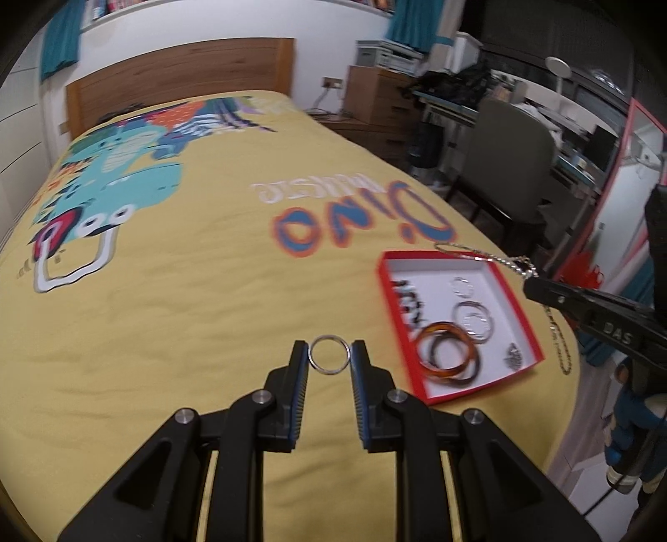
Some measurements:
Find the depth of the point at <242, 360>.
Answer:
About 0.249 meters.
Find the depth of the point at <499, 395>.
Answer:
About 0.245 meters.
Find the depth of the point at <533, 194>.
Answer:
About 0.719 meters.
Find the depth of the point at <207, 206>.
Answer:
About 0.423 meters.
